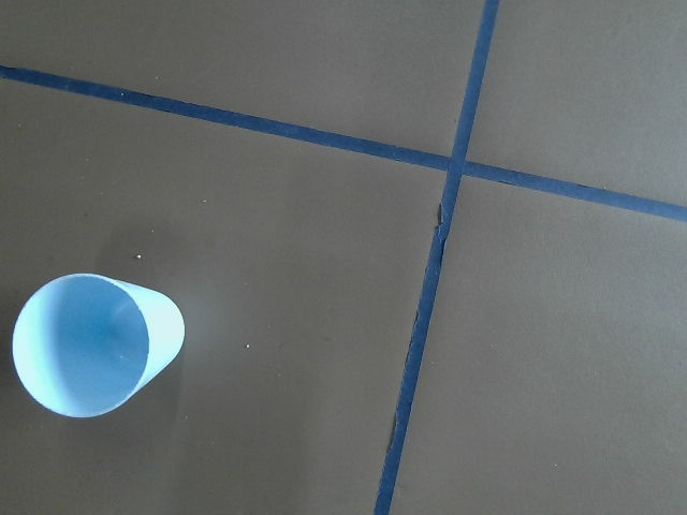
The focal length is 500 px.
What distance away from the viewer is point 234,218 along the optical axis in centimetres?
34.9

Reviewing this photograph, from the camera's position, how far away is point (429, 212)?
0.345 metres

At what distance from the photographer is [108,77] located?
1.168 ft

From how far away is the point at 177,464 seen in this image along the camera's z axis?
1.127 feet

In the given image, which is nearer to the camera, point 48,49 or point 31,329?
point 31,329

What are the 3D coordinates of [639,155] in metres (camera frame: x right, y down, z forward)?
(0.204, -0.070, 0.343)

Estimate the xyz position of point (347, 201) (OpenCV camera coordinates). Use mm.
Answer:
(2, -38, 347)

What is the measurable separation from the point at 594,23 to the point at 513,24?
0.184ft

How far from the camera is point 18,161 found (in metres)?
0.356

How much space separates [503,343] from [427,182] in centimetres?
12.3

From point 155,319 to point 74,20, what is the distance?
236 mm

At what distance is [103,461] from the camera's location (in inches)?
13.58

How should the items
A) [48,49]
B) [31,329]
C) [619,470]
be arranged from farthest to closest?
[48,49] → [619,470] → [31,329]

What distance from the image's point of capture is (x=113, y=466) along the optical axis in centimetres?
34.5

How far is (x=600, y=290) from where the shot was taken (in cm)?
34.0

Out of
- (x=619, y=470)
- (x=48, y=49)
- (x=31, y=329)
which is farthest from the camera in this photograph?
(x=48, y=49)

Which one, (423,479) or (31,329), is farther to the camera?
(423,479)

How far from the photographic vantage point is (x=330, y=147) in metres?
0.349

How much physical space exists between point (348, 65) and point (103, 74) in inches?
6.93

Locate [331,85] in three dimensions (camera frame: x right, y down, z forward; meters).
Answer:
(-0.010, -0.121, 0.351)

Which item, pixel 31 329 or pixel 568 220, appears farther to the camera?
pixel 568 220

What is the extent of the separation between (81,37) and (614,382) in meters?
0.448

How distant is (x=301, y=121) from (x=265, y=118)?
0.025m
